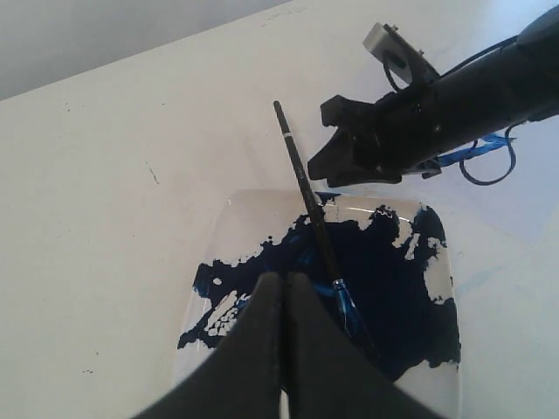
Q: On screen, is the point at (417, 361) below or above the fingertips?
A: below
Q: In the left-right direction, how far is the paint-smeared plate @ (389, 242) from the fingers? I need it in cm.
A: right: 11.2
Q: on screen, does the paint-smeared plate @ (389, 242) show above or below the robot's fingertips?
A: above
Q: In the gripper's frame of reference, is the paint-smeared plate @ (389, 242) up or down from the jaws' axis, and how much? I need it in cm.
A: down: 13.4
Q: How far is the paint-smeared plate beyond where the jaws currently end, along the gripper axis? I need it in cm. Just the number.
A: 29.6
